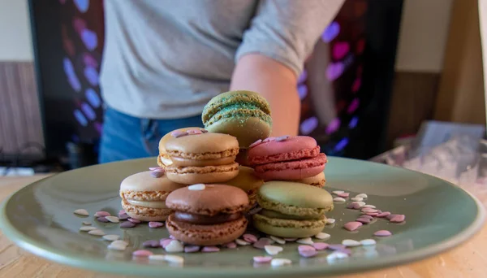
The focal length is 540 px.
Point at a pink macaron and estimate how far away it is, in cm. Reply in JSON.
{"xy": [287, 158], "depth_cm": 33.0}
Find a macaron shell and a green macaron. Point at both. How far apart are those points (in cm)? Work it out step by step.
Macaron shell: pixel (209, 200), depth: about 29.2 cm
Green macaron: pixel (291, 209), depth: about 30.4 cm
Difference in the image plane: about 4.6 cm
Depth difference = 30.4 - 29.2 = 1.2 cm
Distance = sqrt(difference in the image plane^2 + depth difference^2) = sqrt(4.6^2 + 1.2^2) = 4.8 cm
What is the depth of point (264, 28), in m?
0.47
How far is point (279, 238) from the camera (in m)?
0.30
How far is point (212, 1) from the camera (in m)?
0.49
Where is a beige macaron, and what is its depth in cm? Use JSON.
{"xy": [147, 196], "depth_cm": 32.8}
